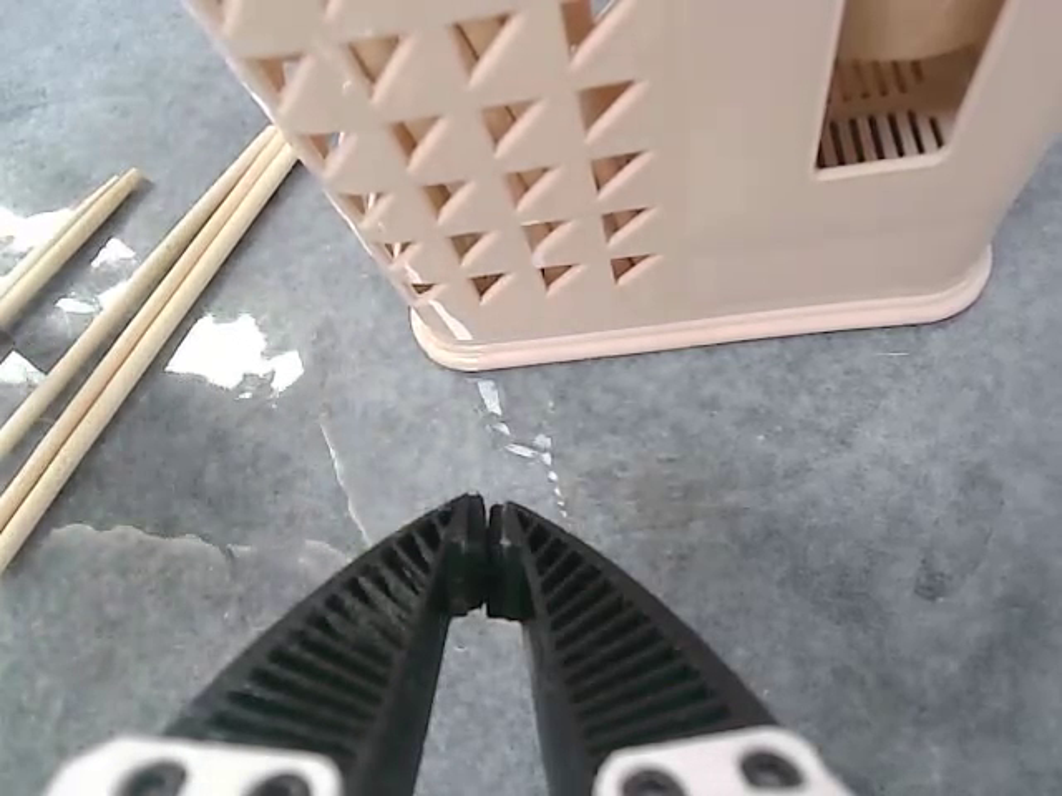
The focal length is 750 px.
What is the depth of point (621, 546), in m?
0.173
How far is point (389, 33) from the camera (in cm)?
10.5
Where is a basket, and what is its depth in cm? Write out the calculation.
Pixel: (664, 184)
Endpoints: (324, 185), (1023, 185)
Size in pixels = 1023 - 324 = 699 px
Real size: about 13.0 cm
Depth = focal length * real size / size in pixels = 750 * 13.0 / 699 = 13.9 cm
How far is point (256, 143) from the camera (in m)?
0.251
